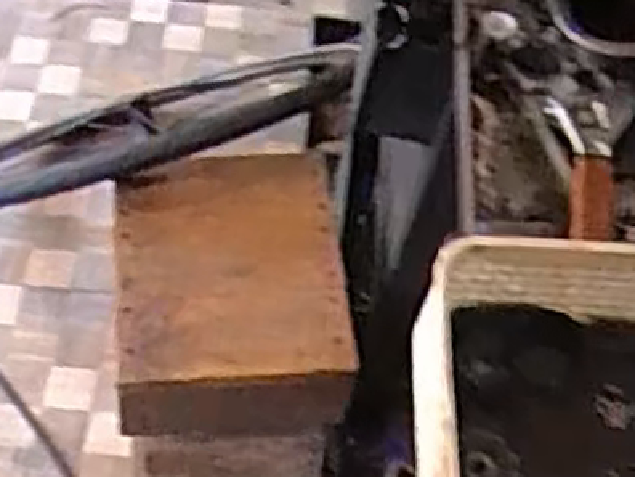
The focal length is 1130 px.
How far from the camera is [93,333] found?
161.5 cm

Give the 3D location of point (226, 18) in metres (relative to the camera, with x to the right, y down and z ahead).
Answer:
(-0.160, -0.387, 1.978)

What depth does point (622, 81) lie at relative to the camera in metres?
0.770

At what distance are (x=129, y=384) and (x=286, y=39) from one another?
89.5 cm

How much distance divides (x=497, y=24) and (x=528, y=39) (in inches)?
1.29

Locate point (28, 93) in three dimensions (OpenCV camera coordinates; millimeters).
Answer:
(-480, -239, 1856)

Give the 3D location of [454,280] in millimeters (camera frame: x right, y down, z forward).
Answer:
(68, 21, 560)

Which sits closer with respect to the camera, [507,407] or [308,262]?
[507,407]

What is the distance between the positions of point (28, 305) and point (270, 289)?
1.868 ft

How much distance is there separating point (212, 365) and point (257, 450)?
16.9cm

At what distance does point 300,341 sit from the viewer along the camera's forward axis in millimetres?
1189

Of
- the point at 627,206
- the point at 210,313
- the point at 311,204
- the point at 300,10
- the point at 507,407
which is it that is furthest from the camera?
the point at 300,10

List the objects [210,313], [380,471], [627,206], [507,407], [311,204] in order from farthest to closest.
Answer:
[380,471], [311,204], [210,313], [627,206], [507,407]

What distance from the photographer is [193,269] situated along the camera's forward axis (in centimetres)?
120.8

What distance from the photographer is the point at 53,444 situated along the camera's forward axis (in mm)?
1524

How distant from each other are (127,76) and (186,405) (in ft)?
2.643

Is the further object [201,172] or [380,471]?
[380,471]

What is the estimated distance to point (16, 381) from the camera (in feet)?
5.130

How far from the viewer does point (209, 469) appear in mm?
1320

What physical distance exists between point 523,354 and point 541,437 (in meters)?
0.043

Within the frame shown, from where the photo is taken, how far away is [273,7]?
1.953 meters

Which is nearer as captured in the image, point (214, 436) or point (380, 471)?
point (214, 436)

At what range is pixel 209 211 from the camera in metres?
1.280
